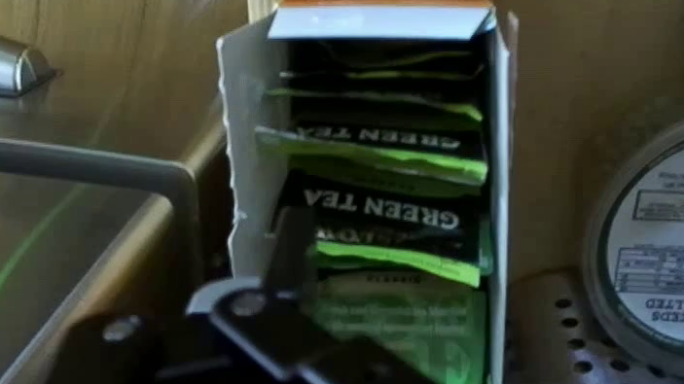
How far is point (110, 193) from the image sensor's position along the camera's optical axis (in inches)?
10.00

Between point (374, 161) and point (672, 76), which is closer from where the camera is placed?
point (374, 161)

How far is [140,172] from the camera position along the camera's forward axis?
268mm

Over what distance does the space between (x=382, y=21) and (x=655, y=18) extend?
0.553ft

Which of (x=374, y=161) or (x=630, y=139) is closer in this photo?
(x=374, y=161)

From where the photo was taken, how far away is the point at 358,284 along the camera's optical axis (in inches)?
10.00

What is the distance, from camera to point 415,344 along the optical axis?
0.248m

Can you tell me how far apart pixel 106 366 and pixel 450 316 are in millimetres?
162

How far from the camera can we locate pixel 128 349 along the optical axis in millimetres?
105

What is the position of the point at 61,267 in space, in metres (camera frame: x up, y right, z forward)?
(-0.022, -0.083, 0.217)

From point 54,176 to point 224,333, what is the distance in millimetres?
181

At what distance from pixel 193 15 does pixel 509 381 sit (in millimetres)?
334

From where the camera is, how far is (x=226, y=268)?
0.299m

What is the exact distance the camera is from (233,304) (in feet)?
0.380

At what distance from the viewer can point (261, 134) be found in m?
0.204

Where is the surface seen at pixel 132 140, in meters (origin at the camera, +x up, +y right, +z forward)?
(0.021, -0.083, 0.289)

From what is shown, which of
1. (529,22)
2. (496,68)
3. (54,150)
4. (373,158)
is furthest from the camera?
(529,22)

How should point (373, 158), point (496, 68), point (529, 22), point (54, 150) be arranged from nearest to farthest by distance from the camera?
point (496, 68)
point (373, 158)
point (54, 150)
point (529, 22)

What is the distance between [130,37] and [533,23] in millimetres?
243

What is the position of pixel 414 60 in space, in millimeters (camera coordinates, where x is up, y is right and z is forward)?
(42, 23, 224)

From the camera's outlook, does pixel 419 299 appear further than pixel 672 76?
No

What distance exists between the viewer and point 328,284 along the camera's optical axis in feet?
0.840

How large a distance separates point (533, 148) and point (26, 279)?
228 mm
